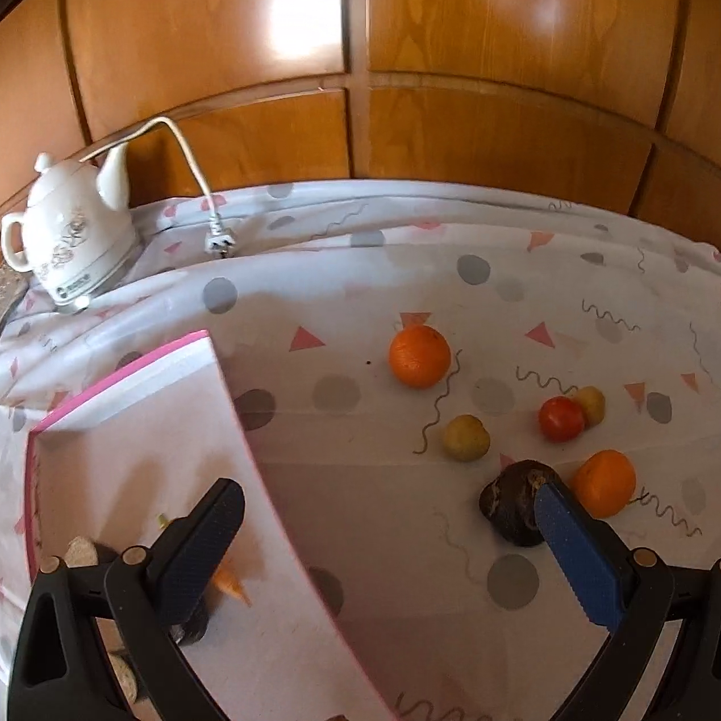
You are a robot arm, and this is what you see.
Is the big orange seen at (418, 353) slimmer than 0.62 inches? no
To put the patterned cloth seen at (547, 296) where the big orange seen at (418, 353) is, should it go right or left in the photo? left
